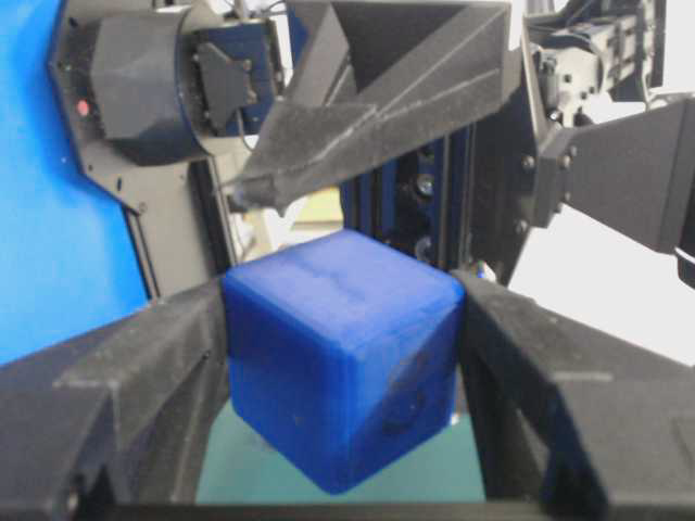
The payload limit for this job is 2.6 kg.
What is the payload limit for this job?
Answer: The payload limit is 2.6 kg.
Does the blue block located at 338,359 lie beyond 6 centimeters of the camera? Yes or no?
Answer: Yes.
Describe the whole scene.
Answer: Dark gripper fingers reach in from both sides at the bottom and hold a solid blue block near the middle. Behind it are black and grey mechanical parts with visible screws. There is a bright blue area on the left, a green surface below and a pale background on the right.
Work out whether the spot at pixel 276,372 or the spot at pixel 212,241 is the more distant one.
Answer: The spot at pixel 212,241.
What's the z-distance of the spot at pixel 618,61 from the camera?
Answer: 47.0 centimeters.
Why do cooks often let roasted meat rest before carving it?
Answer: Resting helps the meat hold on to more of its juices when it is cut.
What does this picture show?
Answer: A blue block is held between the dark fingers of a gripper, with robot hardware behind it.
The spot at pixel 161,493 or the spot at pixel 519,107: which one is nearer the camera?
Answer: The spot at pixel 161,493.
